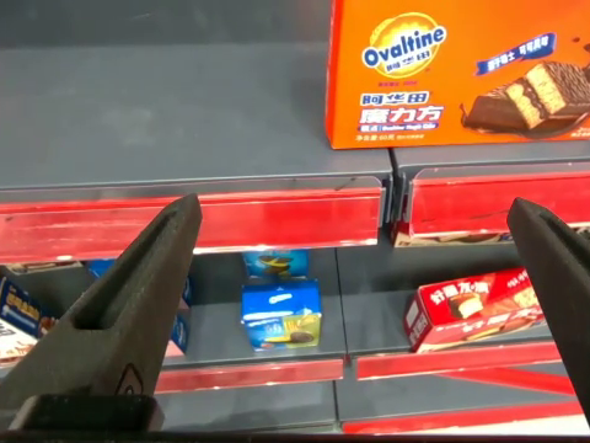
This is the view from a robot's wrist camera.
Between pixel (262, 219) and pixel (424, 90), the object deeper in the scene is pixel (262, 219).
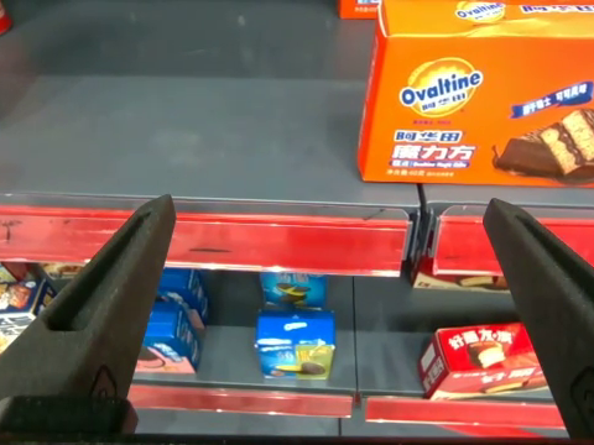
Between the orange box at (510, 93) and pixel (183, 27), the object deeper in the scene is pixel (183, 27).
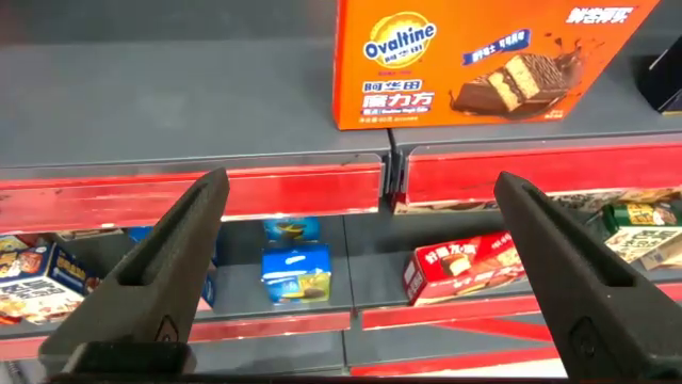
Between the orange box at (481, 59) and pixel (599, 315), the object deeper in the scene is the orange box at (481, 59).
